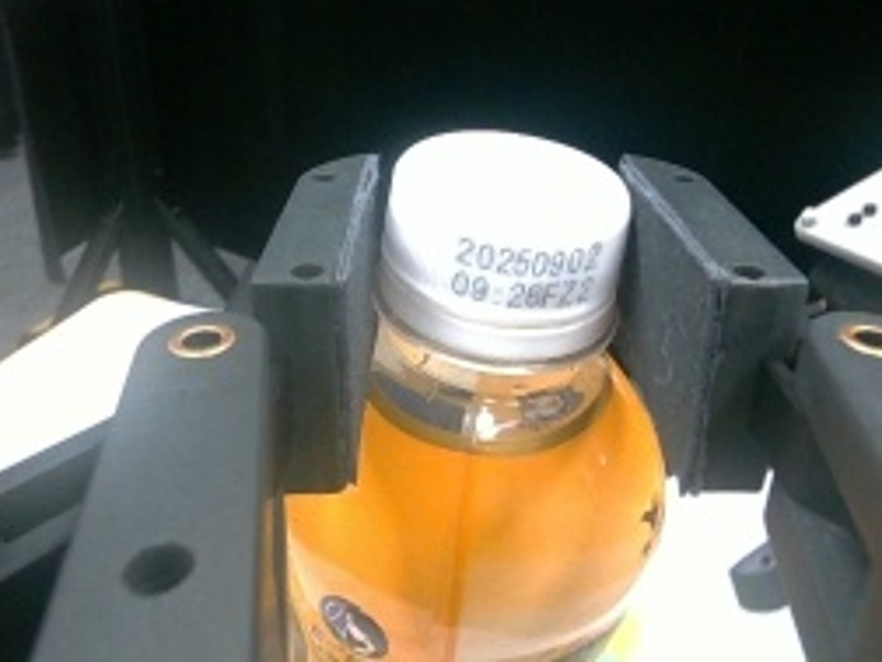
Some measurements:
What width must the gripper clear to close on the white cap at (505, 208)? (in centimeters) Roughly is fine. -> 3 cm
